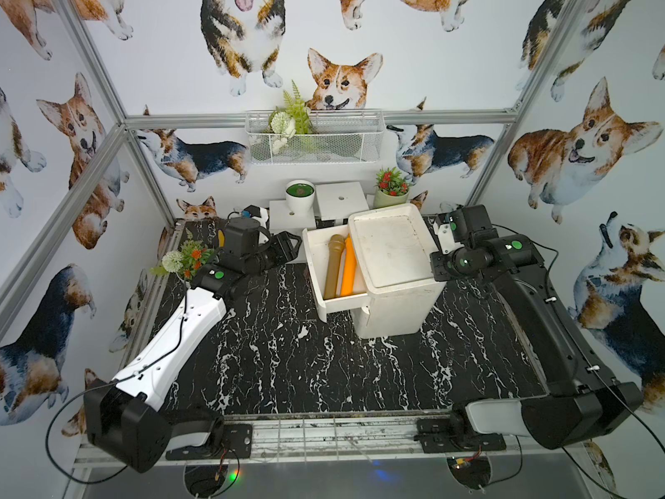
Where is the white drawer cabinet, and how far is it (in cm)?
(392, 250), 83.2 cm
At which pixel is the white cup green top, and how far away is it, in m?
(300, 194), 0.988 m
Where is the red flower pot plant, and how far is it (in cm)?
(391, 187), 95.1 cm
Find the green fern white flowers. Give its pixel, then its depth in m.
(294, 117), 0.826 m
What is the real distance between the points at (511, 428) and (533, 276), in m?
0.279
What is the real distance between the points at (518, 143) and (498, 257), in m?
0.696
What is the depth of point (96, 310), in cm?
81.2
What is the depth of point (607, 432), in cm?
43.6
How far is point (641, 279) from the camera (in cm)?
63.1
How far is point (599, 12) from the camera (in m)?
0.705
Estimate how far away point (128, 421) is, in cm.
38.4
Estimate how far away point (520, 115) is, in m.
0.932
